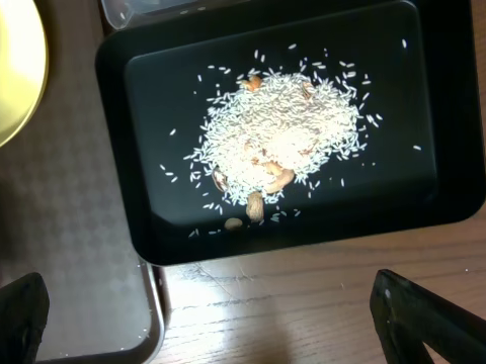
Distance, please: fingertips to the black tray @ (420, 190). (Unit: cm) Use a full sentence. The distance separating the black tray @ (420, 190) from the fingertips is 26.3 cm.
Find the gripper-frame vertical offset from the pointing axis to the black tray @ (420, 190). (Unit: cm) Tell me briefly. It's 5.2 cm down in the gripper's frame.
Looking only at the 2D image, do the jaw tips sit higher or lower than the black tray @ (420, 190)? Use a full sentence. In the 2D image, the jaw tips appear lower than the black tray @ (420, 190).
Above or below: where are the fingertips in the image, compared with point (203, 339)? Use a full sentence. In the image, the fingertips are above point (203, 339).
